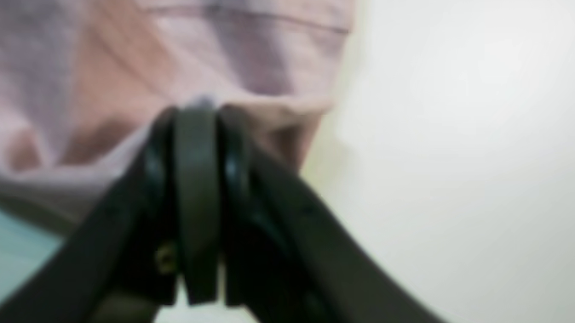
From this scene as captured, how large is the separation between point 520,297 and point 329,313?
0.518 feet

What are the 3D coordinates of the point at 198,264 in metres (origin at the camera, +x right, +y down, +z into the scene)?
(-0.018, 0.021, 0.091)

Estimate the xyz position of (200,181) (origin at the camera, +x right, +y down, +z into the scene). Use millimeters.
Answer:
(-17, 4, 89)

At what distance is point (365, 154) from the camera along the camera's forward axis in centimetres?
17.6

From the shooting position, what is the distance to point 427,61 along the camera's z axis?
7.10 inches

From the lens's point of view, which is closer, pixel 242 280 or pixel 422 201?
pixel 242 280

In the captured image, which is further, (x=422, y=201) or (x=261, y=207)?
(x=422, y=201)

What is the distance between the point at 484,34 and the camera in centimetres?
18.6

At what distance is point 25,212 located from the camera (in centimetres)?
14.5

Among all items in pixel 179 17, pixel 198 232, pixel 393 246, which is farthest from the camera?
pixel 393 246

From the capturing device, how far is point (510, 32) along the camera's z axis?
0.618ft

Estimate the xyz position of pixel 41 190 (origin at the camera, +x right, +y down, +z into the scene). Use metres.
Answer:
(-0.067, 0.008, 0.118)

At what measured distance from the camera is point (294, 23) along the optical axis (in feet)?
0.451

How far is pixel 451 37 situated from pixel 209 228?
0.131 metres

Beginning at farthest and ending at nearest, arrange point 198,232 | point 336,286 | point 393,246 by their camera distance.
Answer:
point 393,246 > point 198,232 > point 336,286

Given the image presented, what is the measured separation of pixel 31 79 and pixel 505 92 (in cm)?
16.5

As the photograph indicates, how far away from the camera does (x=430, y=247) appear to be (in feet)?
0.603

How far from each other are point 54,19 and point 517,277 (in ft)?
0.615

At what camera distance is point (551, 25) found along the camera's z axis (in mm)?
192

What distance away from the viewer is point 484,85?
0.187 m

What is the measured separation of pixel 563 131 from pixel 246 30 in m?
0.132

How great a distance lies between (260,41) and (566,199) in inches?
5.46

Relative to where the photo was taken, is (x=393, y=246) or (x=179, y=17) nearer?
(x=179, y=17)
